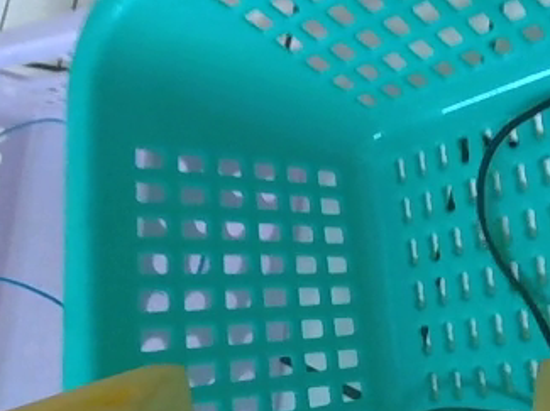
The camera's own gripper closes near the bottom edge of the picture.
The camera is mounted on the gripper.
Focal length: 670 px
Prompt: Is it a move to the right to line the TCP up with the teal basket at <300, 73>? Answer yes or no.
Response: No.

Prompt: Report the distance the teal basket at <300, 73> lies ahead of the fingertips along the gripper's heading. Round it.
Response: Roughly 14 cm.

